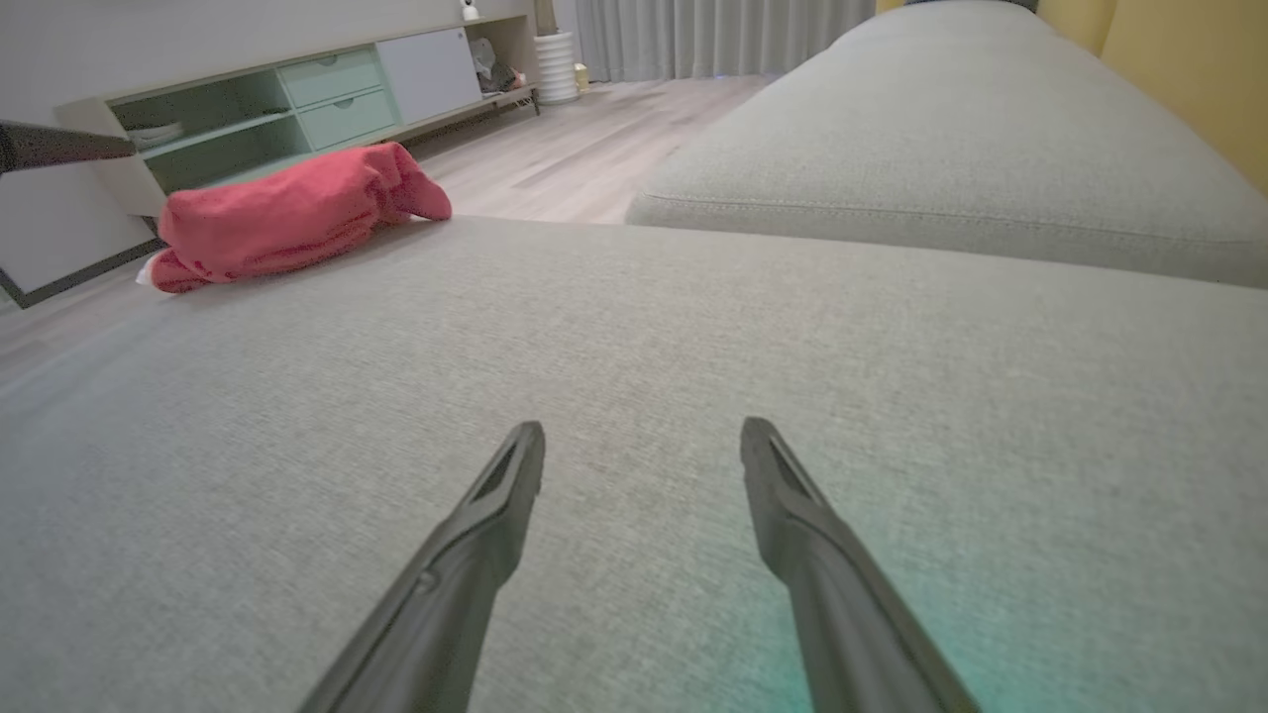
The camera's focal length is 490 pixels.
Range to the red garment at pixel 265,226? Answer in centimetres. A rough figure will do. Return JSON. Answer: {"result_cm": 31}
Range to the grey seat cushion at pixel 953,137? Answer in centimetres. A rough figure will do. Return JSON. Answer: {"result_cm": 43}
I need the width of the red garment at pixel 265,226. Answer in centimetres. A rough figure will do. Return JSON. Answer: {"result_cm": 6}
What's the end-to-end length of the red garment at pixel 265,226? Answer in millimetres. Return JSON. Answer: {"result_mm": 183}
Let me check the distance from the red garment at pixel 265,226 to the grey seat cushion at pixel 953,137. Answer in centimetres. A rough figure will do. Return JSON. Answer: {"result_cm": 56}
